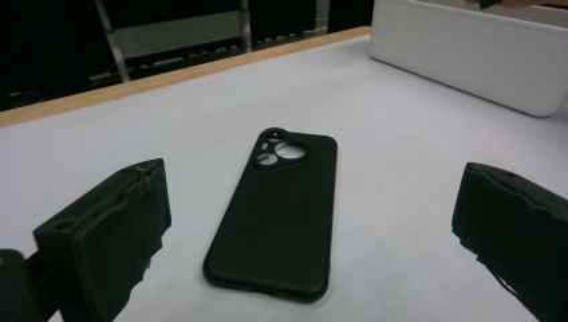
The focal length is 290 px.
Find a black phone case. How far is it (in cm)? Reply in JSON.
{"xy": [267, 258], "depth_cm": 18.1}
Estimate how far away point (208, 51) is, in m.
2.127
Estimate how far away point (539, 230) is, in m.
0.063
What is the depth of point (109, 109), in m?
0.347
